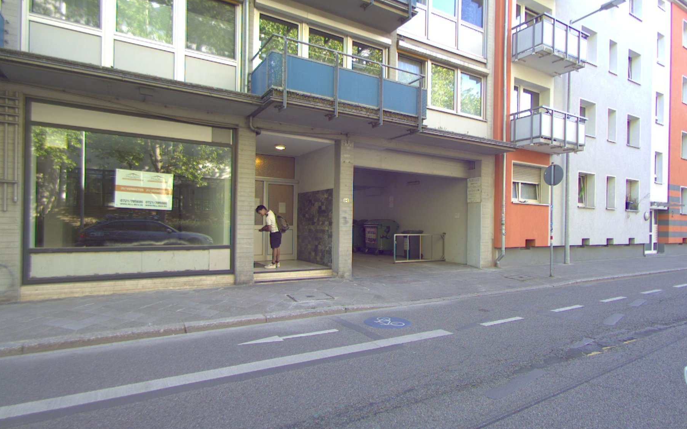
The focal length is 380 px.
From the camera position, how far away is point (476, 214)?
40.1 feet

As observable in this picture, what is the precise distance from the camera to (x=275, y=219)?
30.7 feet

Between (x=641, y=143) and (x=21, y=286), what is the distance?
2286 cm

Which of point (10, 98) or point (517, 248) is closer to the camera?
point (10, 98)

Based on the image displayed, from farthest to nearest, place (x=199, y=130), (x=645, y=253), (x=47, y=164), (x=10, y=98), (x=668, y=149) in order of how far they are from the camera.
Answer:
(x=668, y=149) → (x=645, y=253) → (x=47, y=164) → (x=199, y=130) → (x=10, y=98)

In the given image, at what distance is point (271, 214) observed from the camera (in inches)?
365

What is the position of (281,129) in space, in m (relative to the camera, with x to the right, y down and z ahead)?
(-1.43, -1.89, 8.68)

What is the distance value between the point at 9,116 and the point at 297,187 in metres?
6.74

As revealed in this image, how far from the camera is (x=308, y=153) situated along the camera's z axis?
10.8m

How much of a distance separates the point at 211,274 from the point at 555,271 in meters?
9.84

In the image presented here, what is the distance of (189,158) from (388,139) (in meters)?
5.52

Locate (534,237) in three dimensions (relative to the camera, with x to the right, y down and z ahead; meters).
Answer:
(6.75, 0.78, 13.44)

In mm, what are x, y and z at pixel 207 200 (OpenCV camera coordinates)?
(-3644, -353, 9994)

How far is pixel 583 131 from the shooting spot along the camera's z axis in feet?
51.2

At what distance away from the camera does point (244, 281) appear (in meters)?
8.14

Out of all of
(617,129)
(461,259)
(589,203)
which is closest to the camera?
(461,259)

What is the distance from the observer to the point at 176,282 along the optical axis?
24.8 ft

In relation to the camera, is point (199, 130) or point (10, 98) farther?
point (199, 130)

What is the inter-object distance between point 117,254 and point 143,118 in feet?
8.40

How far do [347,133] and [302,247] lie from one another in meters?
3.61

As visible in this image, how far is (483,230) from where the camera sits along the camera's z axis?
12276mm

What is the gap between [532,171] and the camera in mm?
13864

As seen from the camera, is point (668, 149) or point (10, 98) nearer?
point (10, 98)
